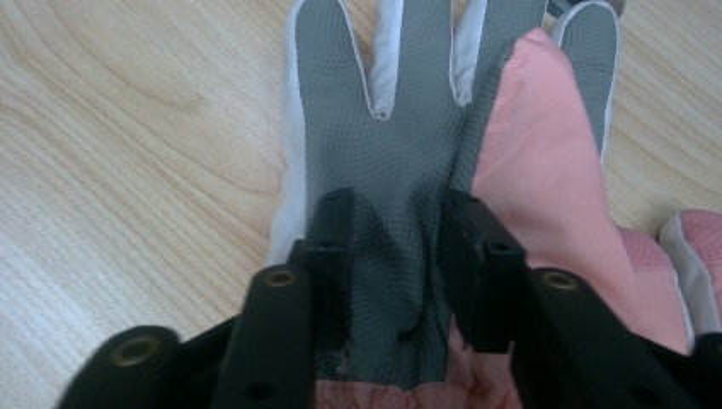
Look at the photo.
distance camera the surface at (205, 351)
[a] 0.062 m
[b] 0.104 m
[a]
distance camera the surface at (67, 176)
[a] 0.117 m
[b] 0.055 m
[a]
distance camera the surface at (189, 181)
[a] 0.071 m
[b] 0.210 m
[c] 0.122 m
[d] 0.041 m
[c]
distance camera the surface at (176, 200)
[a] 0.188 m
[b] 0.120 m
[b]
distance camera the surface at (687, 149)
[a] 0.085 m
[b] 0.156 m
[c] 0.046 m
[b]
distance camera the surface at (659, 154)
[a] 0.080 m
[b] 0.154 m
[b]
